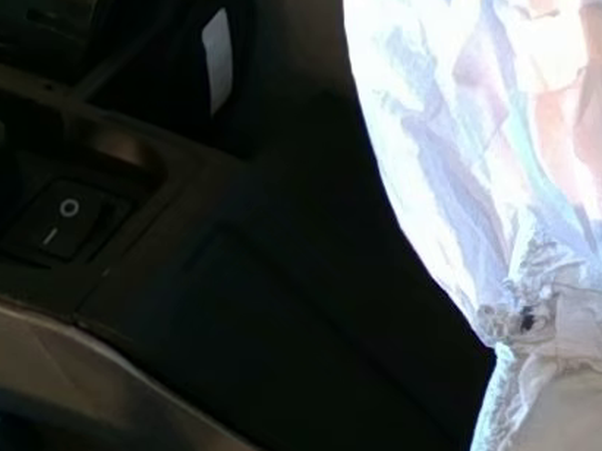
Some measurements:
From where the picture was taken, the spot at 110,125 is about 350mm away.
In the real scene, the spot at 110,125 and the spot at 21,393 are separated by 94mm, point to point.
In this image, the depth of the spot at 188,195 is roughly 328mm.
